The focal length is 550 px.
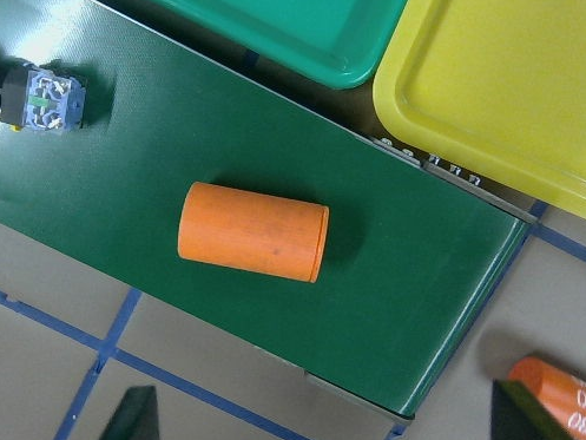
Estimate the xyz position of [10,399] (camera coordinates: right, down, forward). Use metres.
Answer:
(-0.232, 0.147, 0.450)

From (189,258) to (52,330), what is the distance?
181mm

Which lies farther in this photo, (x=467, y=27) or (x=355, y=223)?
(x=467, y=27)

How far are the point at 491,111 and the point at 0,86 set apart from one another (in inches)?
12.45

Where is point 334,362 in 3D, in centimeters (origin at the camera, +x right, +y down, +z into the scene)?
(2.7, 9.3, 36.3)

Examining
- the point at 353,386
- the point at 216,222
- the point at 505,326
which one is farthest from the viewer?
the point at 505,326

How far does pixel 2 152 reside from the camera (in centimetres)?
33.1

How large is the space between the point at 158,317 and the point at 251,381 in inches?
3.55

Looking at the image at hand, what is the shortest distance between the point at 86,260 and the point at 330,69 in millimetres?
201

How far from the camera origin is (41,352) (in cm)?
43.9

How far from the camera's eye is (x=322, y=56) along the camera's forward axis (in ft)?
1.221

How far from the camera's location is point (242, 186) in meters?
0.336

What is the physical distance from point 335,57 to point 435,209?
12.7 centimetres

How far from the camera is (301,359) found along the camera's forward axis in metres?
0.363

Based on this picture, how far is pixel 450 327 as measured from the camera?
14.07 inches

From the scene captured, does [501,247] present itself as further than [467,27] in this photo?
No

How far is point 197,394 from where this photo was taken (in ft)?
1.466

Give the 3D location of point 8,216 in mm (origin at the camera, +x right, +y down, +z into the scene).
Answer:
(-178, -2, 340)

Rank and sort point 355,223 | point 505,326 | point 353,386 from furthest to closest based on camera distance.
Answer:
point 505,326 > point 353,386 > point 355,223

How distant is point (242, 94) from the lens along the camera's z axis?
32.2 cm

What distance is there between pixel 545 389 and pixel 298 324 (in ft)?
0.635

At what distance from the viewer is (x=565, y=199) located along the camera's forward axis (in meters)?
0.377
